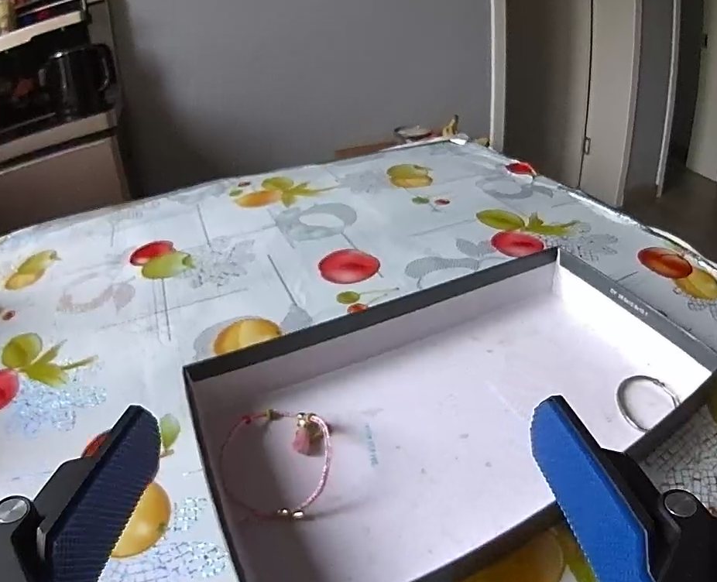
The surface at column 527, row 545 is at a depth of 0.200 m.
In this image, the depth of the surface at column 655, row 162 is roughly 2.191 m.
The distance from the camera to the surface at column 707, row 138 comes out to 2.488 m.
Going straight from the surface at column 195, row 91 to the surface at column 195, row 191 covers 0.831 m.
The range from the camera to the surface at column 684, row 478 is 0.213 m.
